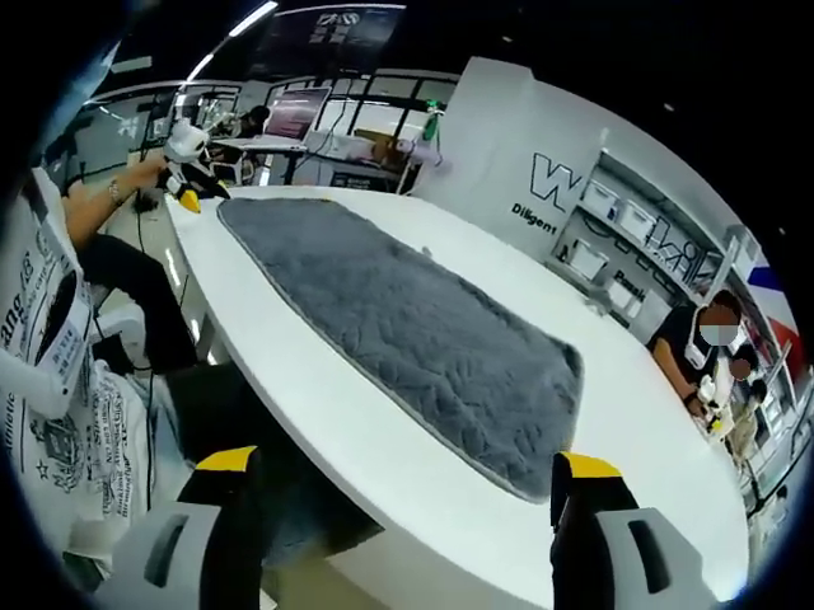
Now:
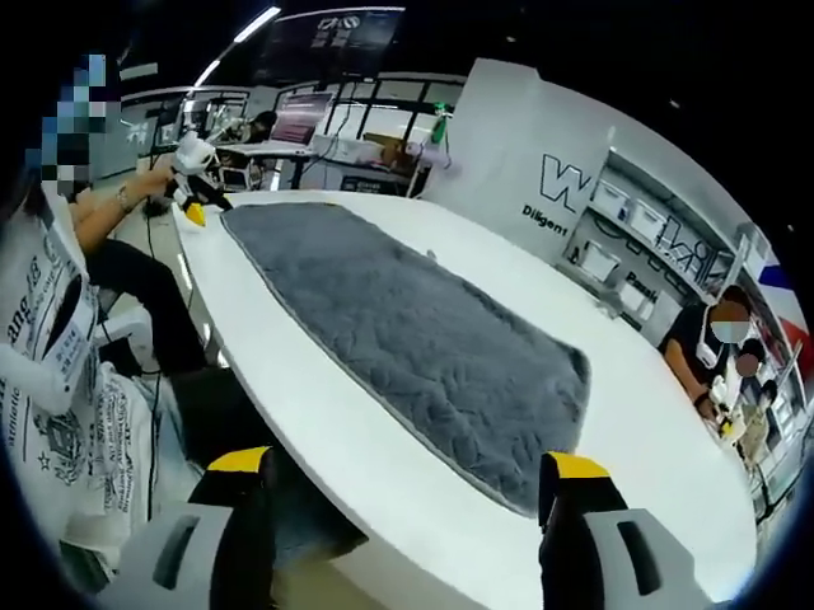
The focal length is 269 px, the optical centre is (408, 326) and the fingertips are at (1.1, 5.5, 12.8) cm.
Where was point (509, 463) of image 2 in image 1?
[513, 453]
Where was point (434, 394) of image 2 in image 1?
[440, 387]
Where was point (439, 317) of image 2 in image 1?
[438, 313]
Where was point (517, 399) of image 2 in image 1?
[516, 392]
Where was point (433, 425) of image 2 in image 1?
[441, 417]
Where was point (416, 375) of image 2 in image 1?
[422, 369]
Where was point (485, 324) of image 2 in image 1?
[482, 321]
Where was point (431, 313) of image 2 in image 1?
[431, 309]
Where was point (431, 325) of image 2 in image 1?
[432, 322]
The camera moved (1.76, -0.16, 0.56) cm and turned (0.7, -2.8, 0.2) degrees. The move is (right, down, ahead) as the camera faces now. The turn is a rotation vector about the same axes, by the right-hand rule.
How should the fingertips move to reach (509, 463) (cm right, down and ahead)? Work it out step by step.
Same point in image 1: (513, 453)
Lens distortion: large, but it mostly cancels out here
Corrected for the turn = (513, 453) rotated by (-0.7, 2.8, -0.2) degrees = (530, 459)
Disparity in x = 530 - 509 = 21 px
Pixels from centre = 530 - 408 = 122 px
Depth = (focal length × move right - pixels from centre × move ahead) / disparity = (269 × 1.76 - 122 × 0.56) / 21 = (473.44 - 68.32) / 21 = 405.12 / 21 = 19.3 cm
Right of the camera ≈ 8.4 cm
Down from the camera ≈ 11.5 cm
From the fingertips = (right, down, depth) - fingertips = (8.4, 11.5, 19.3) - (1.1, 5.5, 12.8) = (7.3, 6.0, 6.5) cm
Is that point where the fingertips would close? no
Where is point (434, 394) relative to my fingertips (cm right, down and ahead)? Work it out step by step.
Same point in image 1: (440, 387)
Lens distortion: small
Corrected for the turn = (440, 387) rotated by (-0.7, 2.8, -0.2) degrees = (454, 391)
Disparity in x = 454 - 434 = 20 px
Pixels from centre = 454 - 408 = 46 px
Depth = (focal length × move right - pixels from centre × move ahead) / disparity = (269 × 1.76 - 46 × 0.56) / 20 = (473.44 - 25.76) / 20 = 447.68 / 20 = 22.4 cm
Right of the camera = (x - centre x) × depth / focal length = (434 - 408) × 22.4 / 269 = 2.2 cm
Down from the camera = (y - centre y) × depth / focal length = (394 - 326) × 22.4 / 269 = 5.7 cm
From the fingertips = (right, down, depth) - fingertips = (2.2, 5.7, 22.4) - (1.1, 5.5, 12.8) = (1.1, 0.2, 9.6) cm
Is that point where the fingertips would close? no
